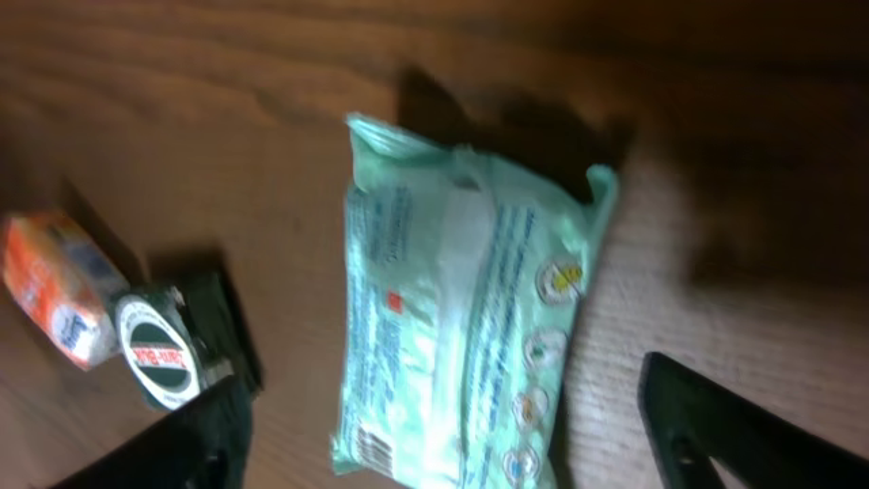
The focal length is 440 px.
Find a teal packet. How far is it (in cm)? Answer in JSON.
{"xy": [475, 239], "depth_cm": 10.1}
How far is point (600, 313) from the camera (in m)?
0.122
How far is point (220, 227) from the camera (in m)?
0.190
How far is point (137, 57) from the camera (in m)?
0.186
